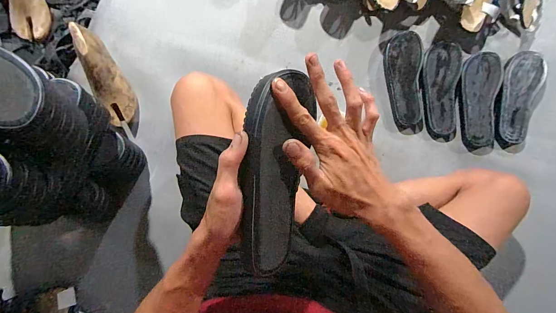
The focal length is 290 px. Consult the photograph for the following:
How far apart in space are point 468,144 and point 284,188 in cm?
56.9

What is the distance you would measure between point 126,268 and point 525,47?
108.3 cm

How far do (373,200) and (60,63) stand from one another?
0.747m

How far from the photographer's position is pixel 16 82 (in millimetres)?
431

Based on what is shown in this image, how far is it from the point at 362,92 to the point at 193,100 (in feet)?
0.997

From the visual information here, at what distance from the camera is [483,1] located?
0.688m

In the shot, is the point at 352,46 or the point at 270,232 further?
the point at 352,46

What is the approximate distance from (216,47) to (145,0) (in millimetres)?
210

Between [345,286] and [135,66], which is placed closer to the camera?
[345,286]

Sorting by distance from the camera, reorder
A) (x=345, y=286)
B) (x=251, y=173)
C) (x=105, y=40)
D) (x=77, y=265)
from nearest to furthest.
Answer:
(x=251, y=173) < (x=345, y=286) < (x=77, y=265) < (x=105, y=40)

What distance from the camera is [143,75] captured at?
683 mm

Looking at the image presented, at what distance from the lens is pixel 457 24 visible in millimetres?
704

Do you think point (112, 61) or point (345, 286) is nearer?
point (345, 286)

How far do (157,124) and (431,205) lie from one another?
0.623m

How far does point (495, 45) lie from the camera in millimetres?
707

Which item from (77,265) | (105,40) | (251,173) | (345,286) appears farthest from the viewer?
(105,40)

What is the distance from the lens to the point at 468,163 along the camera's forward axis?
0.677m

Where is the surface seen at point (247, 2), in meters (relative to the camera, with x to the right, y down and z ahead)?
(-0.076, -0.385, 0.716)

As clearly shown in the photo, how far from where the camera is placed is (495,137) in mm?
671

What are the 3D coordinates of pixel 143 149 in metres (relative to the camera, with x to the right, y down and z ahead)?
(-0.321, -0.017, 0.686)

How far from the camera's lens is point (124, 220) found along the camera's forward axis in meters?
0.664

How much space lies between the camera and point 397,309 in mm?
463

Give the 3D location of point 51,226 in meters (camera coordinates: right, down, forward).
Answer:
(-0.477, 0.147, 0.607)
